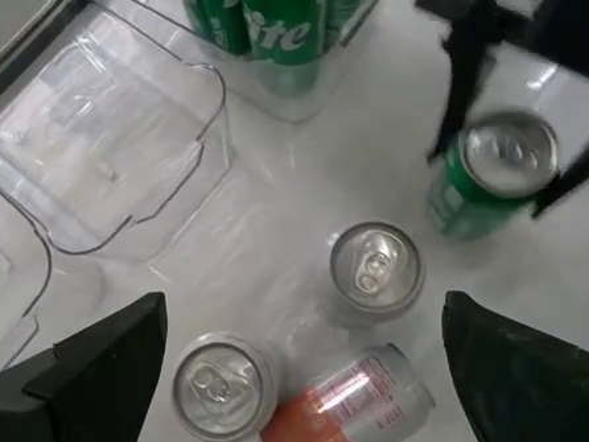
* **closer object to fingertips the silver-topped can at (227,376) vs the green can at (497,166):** The silver-topped can
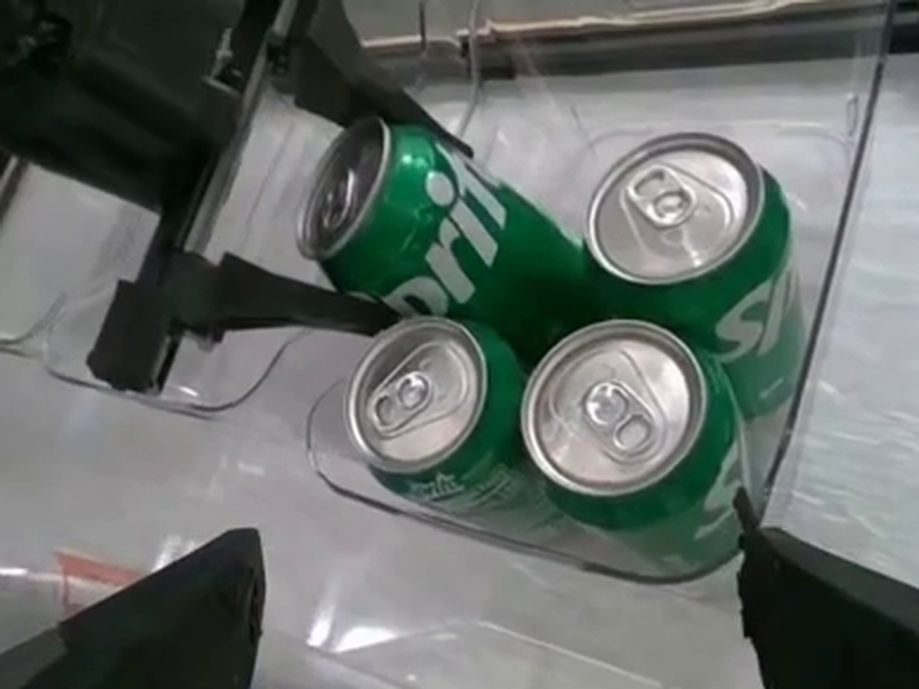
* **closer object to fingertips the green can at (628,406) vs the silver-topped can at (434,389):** The green can
